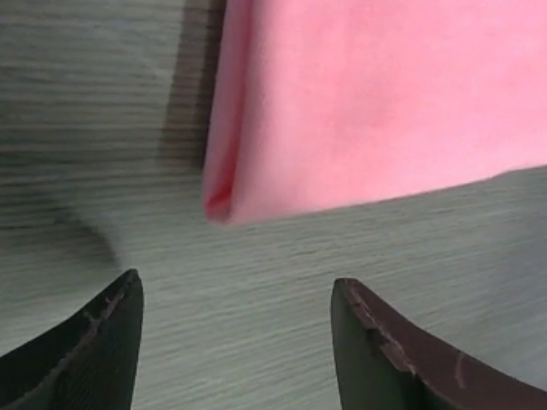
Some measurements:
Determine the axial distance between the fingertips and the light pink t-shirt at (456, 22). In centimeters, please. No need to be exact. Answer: 6 cm
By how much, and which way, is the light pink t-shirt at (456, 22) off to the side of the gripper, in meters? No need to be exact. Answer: right by 0.06 m
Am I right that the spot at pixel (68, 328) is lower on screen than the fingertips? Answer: yes
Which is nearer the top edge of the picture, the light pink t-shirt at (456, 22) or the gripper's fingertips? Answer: the light pink t-shirt at (456, 22)
